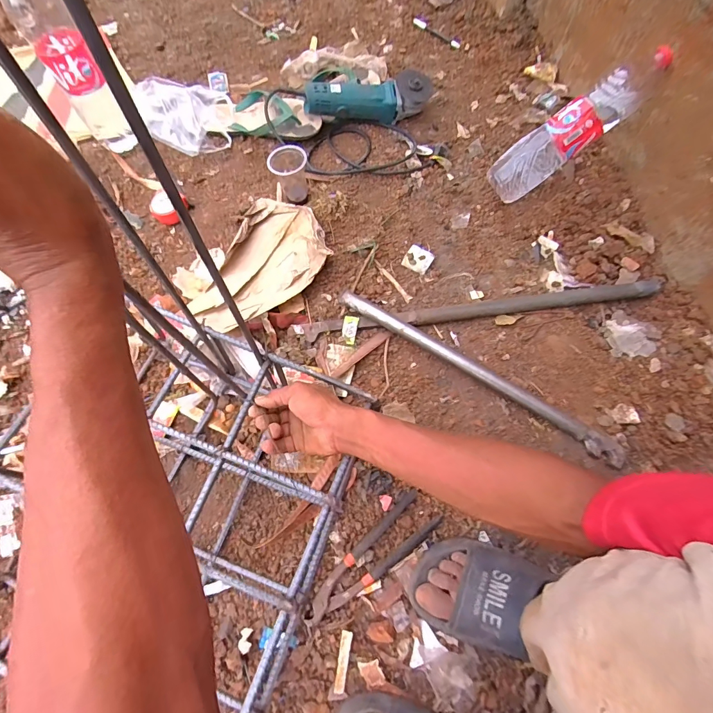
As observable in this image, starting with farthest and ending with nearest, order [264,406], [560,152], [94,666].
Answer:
[560,152] > [264,406] > [94,666]

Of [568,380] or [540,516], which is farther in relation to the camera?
[568,380]

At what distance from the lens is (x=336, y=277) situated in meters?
0.71

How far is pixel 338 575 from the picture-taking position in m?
0.53

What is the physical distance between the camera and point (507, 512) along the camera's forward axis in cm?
34.4

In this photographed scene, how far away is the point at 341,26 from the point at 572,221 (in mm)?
783

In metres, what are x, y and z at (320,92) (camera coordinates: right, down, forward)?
(-0.073, -0.532, 0.785)

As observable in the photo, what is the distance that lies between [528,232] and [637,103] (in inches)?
10.88

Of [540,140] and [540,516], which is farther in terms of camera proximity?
[540,140]

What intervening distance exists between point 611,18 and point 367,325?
75.6cm

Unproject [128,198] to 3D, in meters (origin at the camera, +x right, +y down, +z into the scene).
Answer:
(-0.460, -0.318, 0.786)

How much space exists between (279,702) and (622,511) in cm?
48.1

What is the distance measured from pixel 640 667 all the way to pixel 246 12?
1.41m

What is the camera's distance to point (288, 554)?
1.792 ft

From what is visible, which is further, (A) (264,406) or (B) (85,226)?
(A) (264,406)

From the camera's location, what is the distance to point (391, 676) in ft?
1.64

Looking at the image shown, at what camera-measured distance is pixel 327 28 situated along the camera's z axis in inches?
39.44

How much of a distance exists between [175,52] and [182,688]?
1.25m

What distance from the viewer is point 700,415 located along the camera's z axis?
597 mm

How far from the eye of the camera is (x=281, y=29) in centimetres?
100.0

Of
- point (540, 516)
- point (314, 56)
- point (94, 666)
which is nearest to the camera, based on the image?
point (94, 666)

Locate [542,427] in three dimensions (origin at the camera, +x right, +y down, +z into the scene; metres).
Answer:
(0.280, 0.107, 0.587)

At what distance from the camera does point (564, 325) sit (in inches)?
26.34
